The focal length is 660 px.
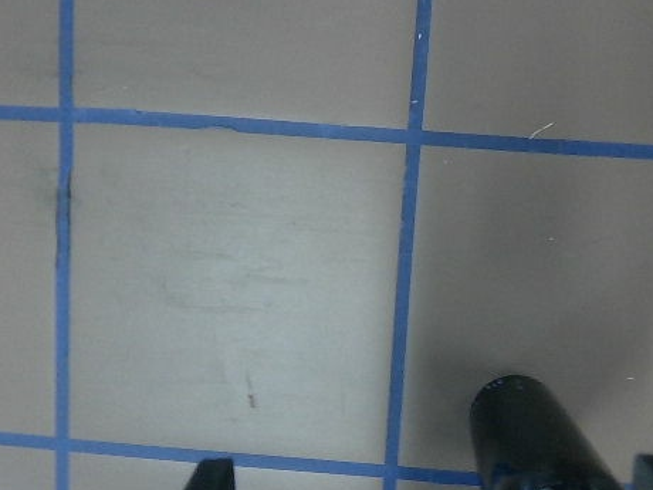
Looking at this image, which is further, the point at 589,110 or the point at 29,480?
the point at 29,480

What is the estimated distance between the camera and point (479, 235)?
445 mm

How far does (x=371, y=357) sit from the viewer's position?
0.465 meters

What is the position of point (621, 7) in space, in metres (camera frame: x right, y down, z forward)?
(0.194, -0.157, 0.416)

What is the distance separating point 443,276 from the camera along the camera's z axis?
17.78 inches

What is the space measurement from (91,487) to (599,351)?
1.248ft

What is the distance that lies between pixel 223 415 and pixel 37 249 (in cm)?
17.7

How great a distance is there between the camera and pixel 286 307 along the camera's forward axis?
1.533 ft

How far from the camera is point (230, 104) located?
17.90 inches

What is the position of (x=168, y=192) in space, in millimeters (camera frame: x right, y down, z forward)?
(-110, -37, 467)

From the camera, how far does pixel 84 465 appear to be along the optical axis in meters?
0.499

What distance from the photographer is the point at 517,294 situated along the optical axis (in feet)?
1.467

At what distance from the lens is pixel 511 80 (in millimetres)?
430

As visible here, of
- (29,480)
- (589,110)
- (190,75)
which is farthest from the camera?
(29,480)

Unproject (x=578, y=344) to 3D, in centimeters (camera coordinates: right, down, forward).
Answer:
(17.5, 6.9, 44.6)

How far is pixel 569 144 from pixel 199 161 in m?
0.253

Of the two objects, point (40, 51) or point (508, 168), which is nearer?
point (508, 168)

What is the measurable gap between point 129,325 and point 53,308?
5.6cm

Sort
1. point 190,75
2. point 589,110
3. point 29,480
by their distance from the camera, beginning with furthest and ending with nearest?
1. point 29,480
2. point 190,75
3. point 589,110

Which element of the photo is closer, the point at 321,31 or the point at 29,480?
the point at 321,31

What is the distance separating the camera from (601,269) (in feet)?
1.437

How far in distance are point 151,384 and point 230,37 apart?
0.250 metres

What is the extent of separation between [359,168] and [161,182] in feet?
0.455
